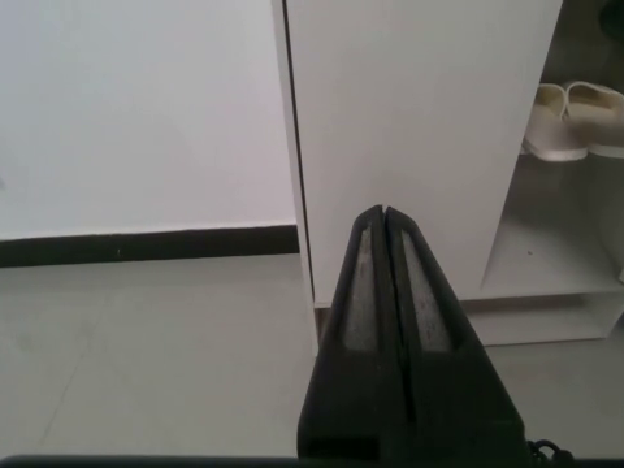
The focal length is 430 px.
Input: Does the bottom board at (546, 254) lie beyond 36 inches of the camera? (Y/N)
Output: N.
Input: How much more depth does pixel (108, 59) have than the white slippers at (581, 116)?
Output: The gap is 4.6 inches.
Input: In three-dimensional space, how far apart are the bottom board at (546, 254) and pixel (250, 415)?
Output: They're about 20.8 inches apart.
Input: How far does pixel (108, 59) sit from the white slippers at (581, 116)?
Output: I'd say 26.6 inches.
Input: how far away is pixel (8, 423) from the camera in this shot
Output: 26.7 inches, roughly.
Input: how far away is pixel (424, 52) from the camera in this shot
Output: The depth is 14.9 inches.
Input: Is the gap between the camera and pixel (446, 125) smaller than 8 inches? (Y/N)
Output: N.
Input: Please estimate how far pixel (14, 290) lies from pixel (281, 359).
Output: Around 21.8 inches.
